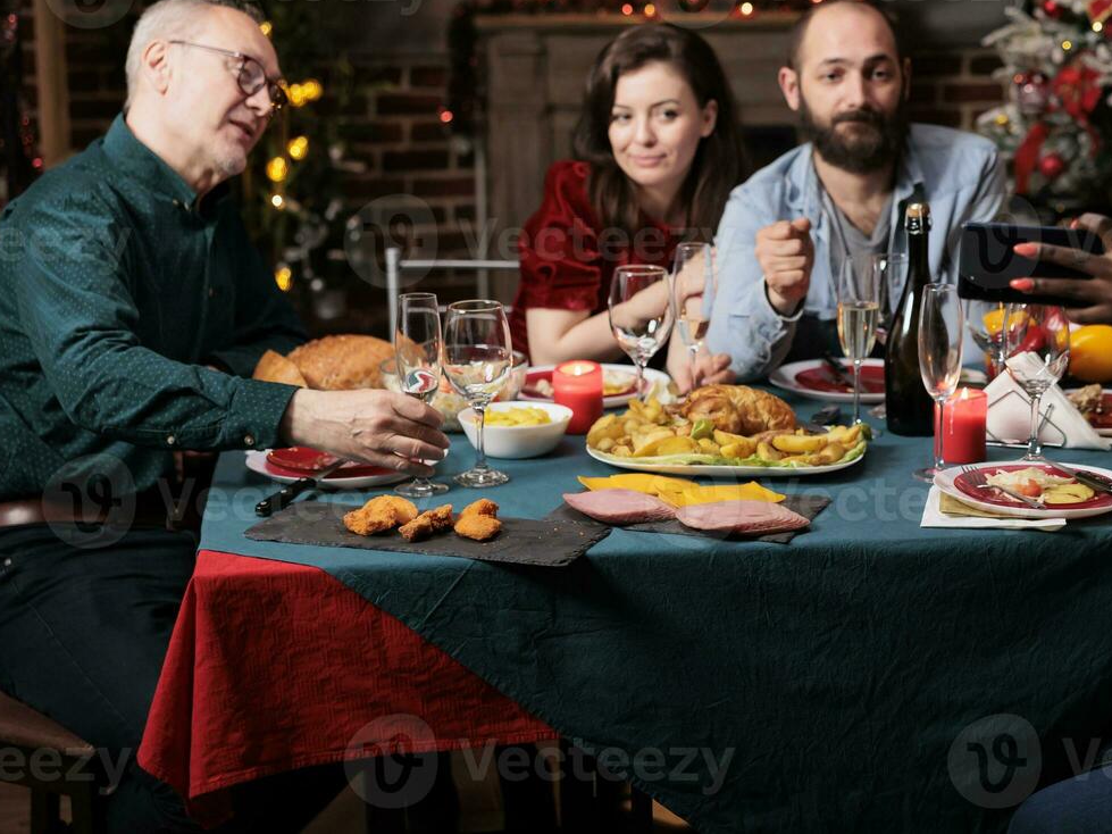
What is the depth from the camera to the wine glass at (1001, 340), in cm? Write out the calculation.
Edge pixels: (990, 302), (990, 379)
Physical size across the view ≈ 9.3 cm
Size in pixels = 379 - 302 = 77 px
Focal length ≈ 1550 px
Distance = focal length × physical size / size in pixels = 1550 × 9.3 / 77 = 187.2 cm
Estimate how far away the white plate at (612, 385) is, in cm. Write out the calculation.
Edge pixels: (524, 377), (669, 390)
Physical size across the view ≈ 21.4 cm
Size in pixels = √((669 - 524)² + (390 - 377)²) = 146 px
Distance = focal length × physical size / size in pixels = 1550 × 21.4 / 146 = 227.2 cm
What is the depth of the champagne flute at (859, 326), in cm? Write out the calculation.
Edge pixels: (864, 251), (853, 423)
Physical size across the view ≈ 23.7 cm
Size in pixels = √((864 - 853)² + (423 - 251)²) = 172 px
Distance = focal length × physical size / size in pixels = 1550 × 23.7 / 172 = 213.6 cm
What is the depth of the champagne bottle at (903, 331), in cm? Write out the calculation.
Edge pixels: (906, 203), (909, 436)
Physical size across the view ≈ 32.0 cm
Size in pixels = √((909 - 906)² + (436 - 203)²) = 233 px
Distance = focal length × physical size / size in pixels = 1550 × 32.0 / 233 = 212.9 cm
